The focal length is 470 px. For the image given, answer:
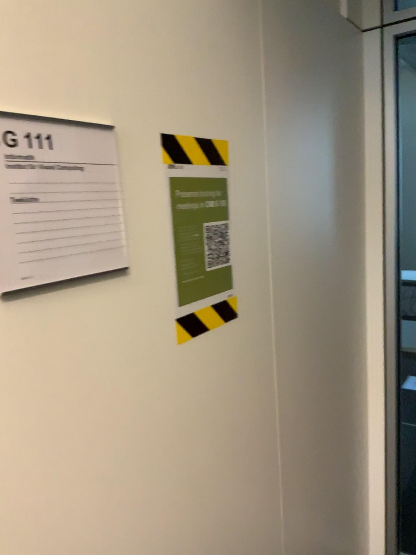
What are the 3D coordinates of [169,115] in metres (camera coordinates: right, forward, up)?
(-0.07, 0.81, 0.27)

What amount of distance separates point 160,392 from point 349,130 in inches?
46.1

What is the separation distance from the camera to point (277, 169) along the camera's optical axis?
3.76ft

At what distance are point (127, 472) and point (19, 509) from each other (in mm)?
197

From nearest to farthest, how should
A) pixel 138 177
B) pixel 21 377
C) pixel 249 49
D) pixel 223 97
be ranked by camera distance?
pixel 21 377, pixel 138 177, pixel 223 97, pixel 249 49

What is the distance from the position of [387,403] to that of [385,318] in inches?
13.1

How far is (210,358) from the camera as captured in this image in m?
0.94

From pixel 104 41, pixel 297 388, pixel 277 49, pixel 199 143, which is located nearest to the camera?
pixel 104 41

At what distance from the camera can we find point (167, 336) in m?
0.82

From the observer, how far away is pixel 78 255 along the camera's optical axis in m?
0.65

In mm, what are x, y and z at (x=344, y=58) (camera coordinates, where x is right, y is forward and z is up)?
(452, 1532, 699)

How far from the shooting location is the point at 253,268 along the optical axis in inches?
41.9

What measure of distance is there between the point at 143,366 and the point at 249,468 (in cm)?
48

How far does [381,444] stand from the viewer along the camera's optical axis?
181 cm

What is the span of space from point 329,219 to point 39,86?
3.45ft

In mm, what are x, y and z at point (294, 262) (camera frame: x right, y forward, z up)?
(236, 1253, 24)

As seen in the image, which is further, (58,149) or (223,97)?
(223,97)

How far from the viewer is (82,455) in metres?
0.67

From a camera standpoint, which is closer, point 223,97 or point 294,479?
point 223,97

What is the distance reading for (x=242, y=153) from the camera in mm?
1012

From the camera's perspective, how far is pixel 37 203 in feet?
1.93

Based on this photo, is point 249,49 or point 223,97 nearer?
point 223,97

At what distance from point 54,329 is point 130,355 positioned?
0.52 ft
